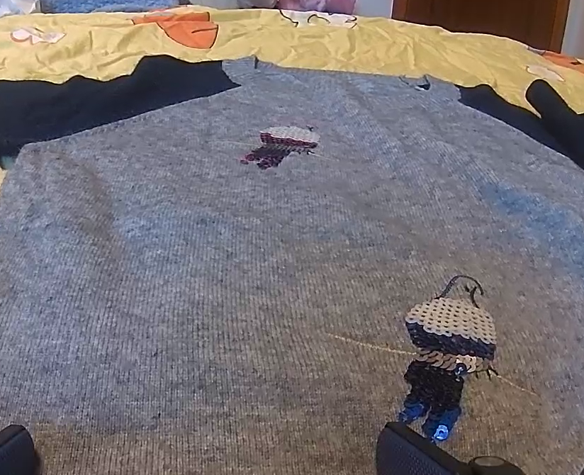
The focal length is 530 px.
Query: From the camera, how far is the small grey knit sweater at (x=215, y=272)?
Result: 194 mm
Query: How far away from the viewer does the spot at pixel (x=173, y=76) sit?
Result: 373 mm
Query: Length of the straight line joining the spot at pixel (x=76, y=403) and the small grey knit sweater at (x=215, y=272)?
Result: 74 mm
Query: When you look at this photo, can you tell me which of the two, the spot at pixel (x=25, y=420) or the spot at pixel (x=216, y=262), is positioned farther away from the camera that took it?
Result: the spot at pixel (x=216, y=262)
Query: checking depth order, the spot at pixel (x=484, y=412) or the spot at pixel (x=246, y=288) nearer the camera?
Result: the spot at pixel (x=484, y=412)
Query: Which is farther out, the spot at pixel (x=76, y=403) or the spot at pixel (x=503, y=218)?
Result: the spot at pixel (x=503, y=218)
